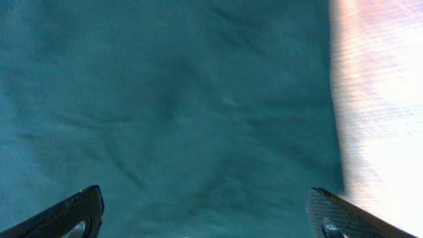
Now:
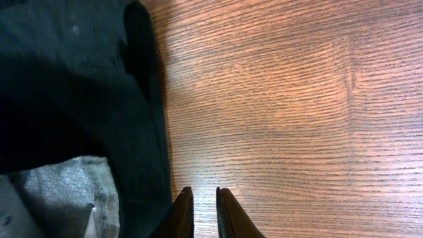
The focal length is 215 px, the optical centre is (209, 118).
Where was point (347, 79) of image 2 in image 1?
out of view
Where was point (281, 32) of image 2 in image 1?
out of view
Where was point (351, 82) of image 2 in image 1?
out of view
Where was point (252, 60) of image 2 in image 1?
out of view
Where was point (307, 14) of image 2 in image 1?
out of view
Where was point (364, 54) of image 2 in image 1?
out of view
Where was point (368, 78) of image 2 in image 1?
out of view
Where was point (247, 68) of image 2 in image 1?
out of view
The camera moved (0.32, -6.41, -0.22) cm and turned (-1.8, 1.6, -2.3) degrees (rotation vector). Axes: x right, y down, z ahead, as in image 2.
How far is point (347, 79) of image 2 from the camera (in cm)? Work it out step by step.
Match in image 1: out of view, so can't triangulate
Depth ≈ 12.1 cm
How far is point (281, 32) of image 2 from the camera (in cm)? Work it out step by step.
Match in image 1: out of view, so can't triangulate
Depth ≈ 12.4 cm
